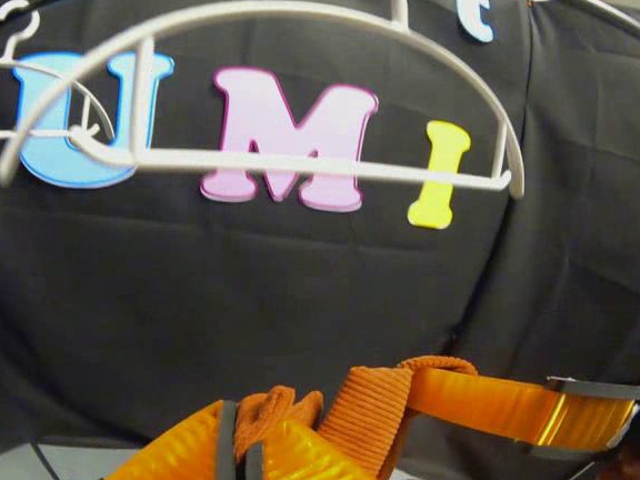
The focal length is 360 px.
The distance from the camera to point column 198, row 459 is 82 mm.
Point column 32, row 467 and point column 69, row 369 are 547 mm apart.
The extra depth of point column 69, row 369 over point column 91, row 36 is 152 mm.
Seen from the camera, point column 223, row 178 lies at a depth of 645 mm.
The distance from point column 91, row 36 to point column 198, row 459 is 781 mm.
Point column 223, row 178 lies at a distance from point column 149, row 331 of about 411 mm.
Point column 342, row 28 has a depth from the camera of 678 mm.
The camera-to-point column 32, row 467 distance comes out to 605 mm.
